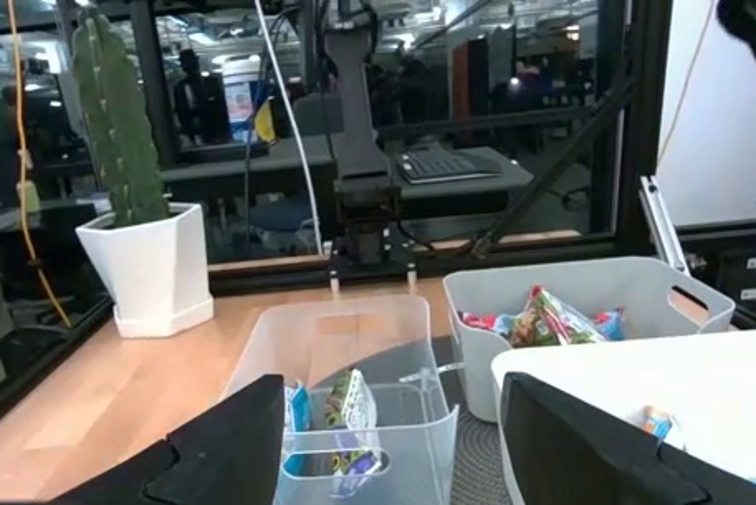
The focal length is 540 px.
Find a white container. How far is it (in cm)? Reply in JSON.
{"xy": [148, 257], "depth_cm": 61.3}
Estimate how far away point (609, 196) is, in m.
0.77
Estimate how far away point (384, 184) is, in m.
0.69
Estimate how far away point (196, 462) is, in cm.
6.6
